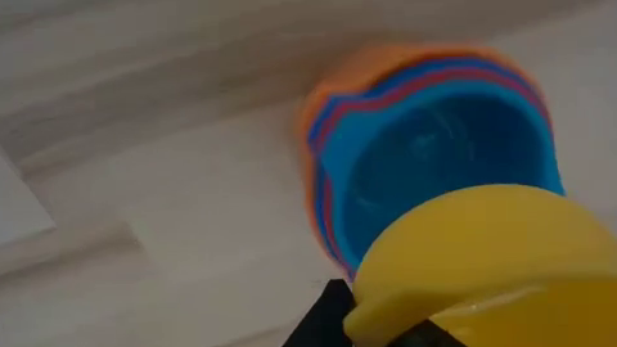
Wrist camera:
alignment offset from the gripper's centerline to the yellow measuring cup ... right by 2.8cm and up by 1.8cm
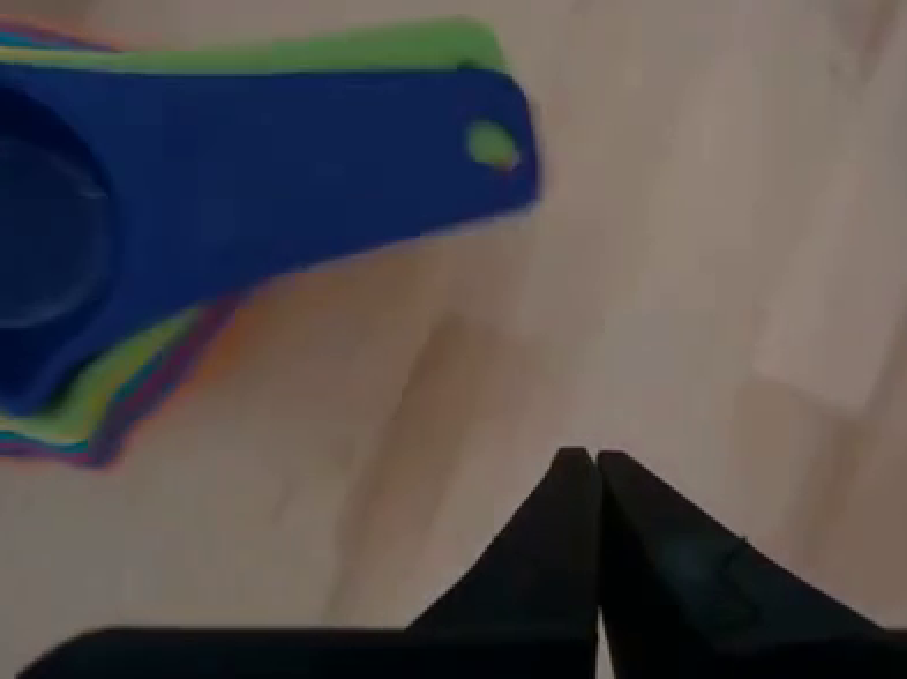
alignment offset from the gripper's centerline to the dark blue measuring cup ... left by 10.1cm and up by 3.6cm
